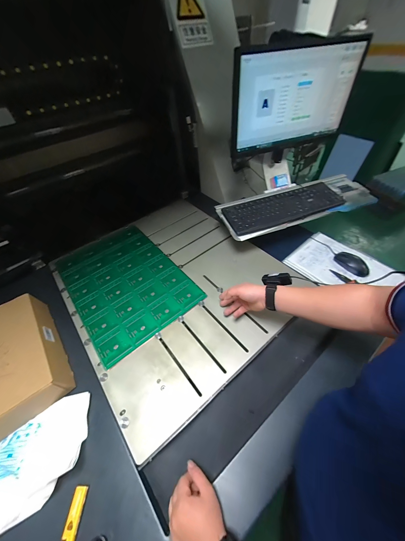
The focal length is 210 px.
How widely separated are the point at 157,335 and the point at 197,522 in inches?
14.05

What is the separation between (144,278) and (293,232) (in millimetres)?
578

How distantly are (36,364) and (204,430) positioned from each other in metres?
0.418

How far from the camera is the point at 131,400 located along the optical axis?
495 millimetres

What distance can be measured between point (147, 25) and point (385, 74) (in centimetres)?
160.3

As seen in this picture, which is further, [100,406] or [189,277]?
[189,277]

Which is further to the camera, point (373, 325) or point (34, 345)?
point (34, 345)

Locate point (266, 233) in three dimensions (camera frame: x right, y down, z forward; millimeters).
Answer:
(218, -126, 714)

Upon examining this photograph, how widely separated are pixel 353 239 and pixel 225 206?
5.778 ft

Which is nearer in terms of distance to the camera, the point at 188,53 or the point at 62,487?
the point at 62,487

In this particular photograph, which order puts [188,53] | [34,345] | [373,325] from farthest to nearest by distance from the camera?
[188,53]
[34,345]
[373,325]

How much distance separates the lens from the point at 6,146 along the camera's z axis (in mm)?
859

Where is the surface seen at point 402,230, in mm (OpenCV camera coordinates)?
(1871, -377, 1980)

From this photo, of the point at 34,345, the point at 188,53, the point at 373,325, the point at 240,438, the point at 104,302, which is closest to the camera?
the point at 373,325

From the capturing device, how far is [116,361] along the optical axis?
55.4 centimetres

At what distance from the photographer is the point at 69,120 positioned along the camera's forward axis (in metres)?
0.910

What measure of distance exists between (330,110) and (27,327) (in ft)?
3.660

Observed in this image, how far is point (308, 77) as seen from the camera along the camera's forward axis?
597 mm

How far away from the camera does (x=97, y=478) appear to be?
16.57 inches

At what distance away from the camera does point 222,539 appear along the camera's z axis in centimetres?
32.6

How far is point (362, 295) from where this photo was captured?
0.399 meters

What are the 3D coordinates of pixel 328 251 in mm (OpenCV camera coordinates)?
(452, -68, 756)

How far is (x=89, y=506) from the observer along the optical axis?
1.294 ft
